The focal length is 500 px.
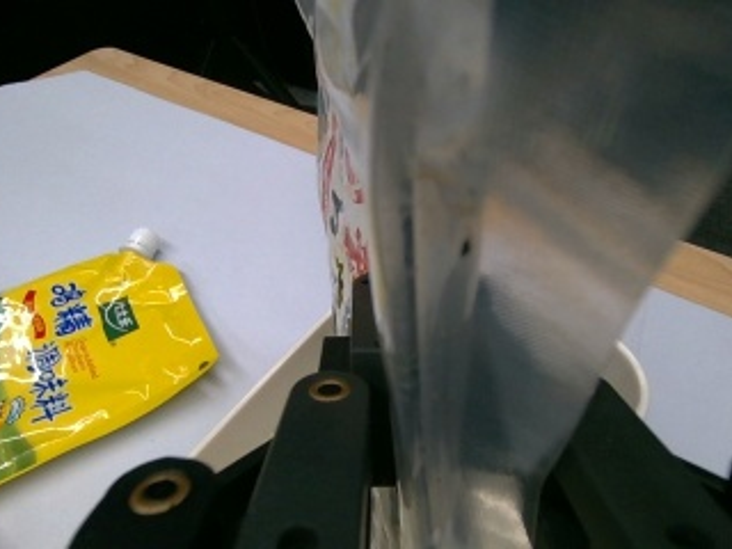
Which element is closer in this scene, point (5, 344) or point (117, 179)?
point (5, 344)

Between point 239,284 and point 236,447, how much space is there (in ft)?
0.458

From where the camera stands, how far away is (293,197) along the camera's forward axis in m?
0.402

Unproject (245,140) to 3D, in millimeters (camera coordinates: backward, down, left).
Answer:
(-460, -123, 110)

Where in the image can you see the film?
[488, 229]

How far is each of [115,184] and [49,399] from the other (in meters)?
0.213

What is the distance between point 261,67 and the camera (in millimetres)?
1567

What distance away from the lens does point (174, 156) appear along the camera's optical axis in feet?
1.470

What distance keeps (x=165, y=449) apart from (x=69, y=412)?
0.056 meters

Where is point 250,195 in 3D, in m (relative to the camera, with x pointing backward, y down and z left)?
(-0.406, -0.064, 0.094)

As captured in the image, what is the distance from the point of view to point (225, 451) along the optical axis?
221 mm

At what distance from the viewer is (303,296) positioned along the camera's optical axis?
33.3 centimetres

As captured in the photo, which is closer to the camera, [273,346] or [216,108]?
[273,346]

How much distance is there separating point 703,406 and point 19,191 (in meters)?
0.527

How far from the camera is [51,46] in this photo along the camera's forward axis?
42.47 inches

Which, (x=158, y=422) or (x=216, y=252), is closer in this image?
(x=158, y=422)

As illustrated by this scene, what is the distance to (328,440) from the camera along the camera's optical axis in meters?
0.063

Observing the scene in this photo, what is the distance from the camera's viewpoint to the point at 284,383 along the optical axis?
24.2 centimetres
